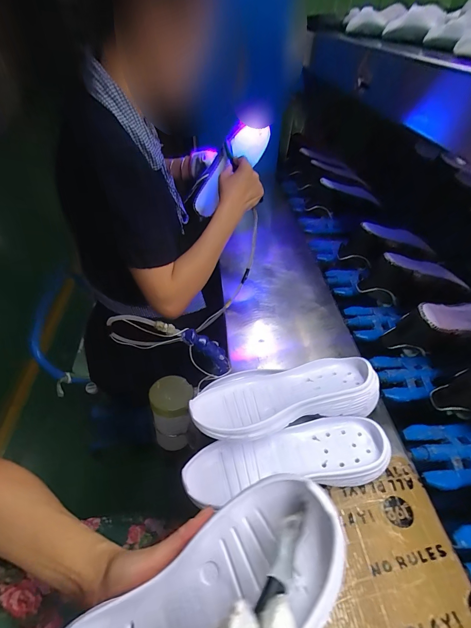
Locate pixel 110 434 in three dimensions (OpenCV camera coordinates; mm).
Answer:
(-435, 421, 1039)

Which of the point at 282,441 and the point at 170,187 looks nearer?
the point at 282,441

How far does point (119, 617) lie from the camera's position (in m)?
0.223

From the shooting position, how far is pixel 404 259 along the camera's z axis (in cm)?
66.1

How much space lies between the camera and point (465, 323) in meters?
0.560

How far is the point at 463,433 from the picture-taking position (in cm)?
49.2

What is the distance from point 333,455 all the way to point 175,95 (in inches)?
25.76

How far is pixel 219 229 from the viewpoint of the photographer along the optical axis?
1.822ft

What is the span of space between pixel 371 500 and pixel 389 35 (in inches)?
31.20

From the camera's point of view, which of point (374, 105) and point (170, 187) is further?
point (374, 105)

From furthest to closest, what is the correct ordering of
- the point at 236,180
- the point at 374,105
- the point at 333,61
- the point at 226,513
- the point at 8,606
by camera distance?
the point at 374,105
the point at 333,61
the point at 236,180
the point at 8,606
the point at 226,513

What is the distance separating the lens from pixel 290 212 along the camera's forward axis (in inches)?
40.29

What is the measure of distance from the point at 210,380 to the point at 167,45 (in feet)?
1.498

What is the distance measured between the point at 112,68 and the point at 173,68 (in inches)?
3.45

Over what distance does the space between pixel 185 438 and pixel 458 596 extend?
0.395 m

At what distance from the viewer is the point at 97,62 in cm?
44.7

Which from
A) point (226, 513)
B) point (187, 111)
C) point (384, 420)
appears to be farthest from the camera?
point (187, 111)

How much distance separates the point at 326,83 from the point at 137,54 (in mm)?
734

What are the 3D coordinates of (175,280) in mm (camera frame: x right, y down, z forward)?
(-106, -57, 541)

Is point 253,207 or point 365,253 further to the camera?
point 365,253

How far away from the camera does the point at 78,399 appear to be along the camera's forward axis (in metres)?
0.999

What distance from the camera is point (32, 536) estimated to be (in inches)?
11.39

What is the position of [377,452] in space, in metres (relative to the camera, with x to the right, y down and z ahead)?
(0.185, 0.183, 0.405)
